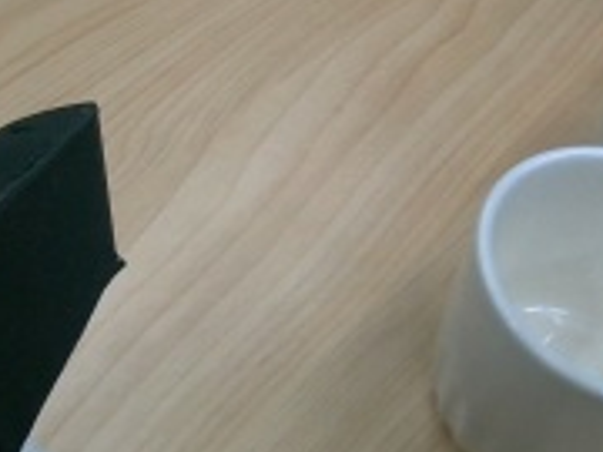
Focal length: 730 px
[INFO] depth reading for the point at (316, 205) (cm): 24.1
[INFO] distance between the point at (316, 205) and the point at (8, 236) (cm): 16.7
[INFO] depth reading for the point at (266, 316) (cm): 21.8
[INFO] the point at (266, 249) vs the point at (28, 68) closest: point at (266, 249)
[INFO] the point at (8, 236) depth from viewpoint (cm): 7.8
[INFO] direct distance the point at (28, 68)–the point at (541, 122) (cm): 19.5
